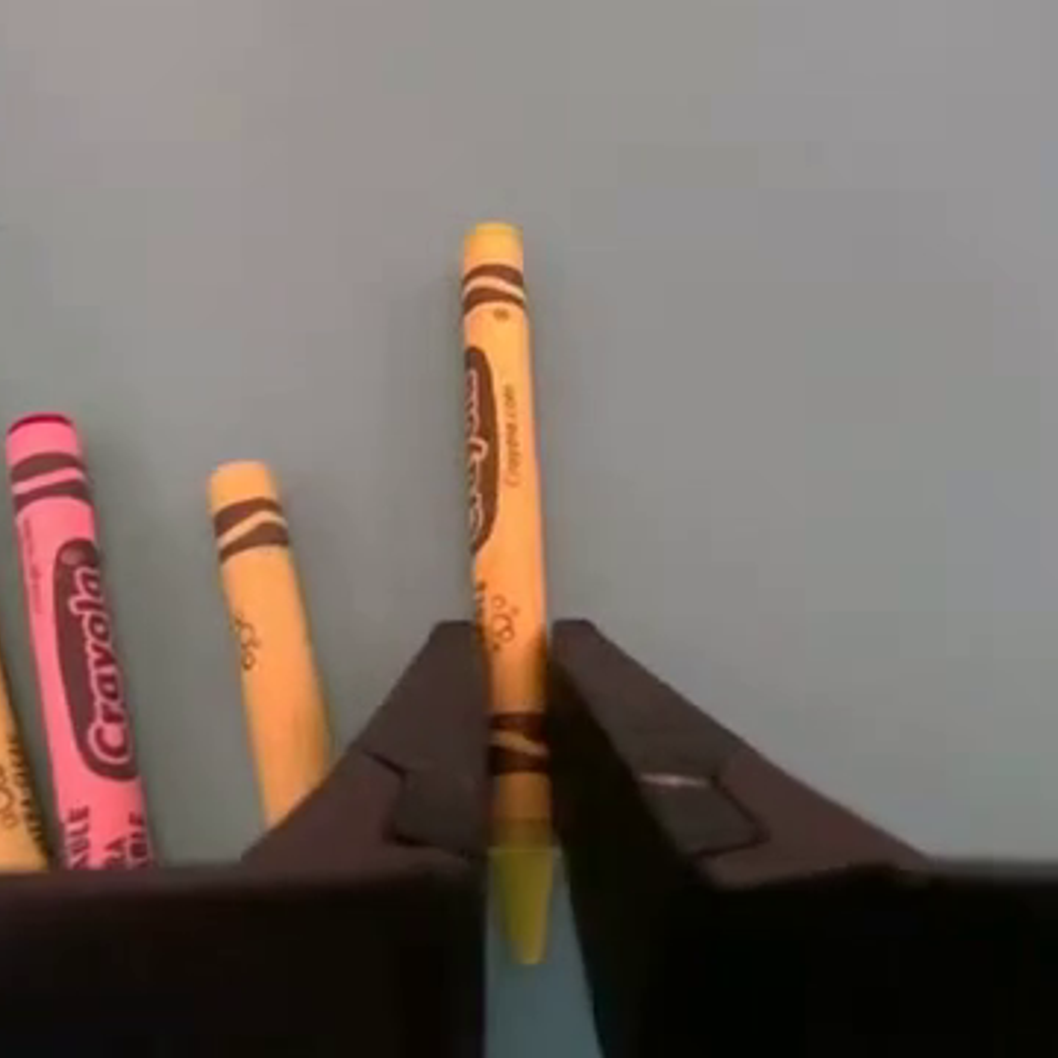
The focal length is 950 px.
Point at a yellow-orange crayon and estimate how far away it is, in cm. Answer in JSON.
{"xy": [504, 468], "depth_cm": 10.4}
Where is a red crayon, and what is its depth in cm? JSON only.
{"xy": [72, 630], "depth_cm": 9.1}
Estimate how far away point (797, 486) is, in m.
0.111
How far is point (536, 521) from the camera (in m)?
0.104
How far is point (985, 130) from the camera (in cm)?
13.5
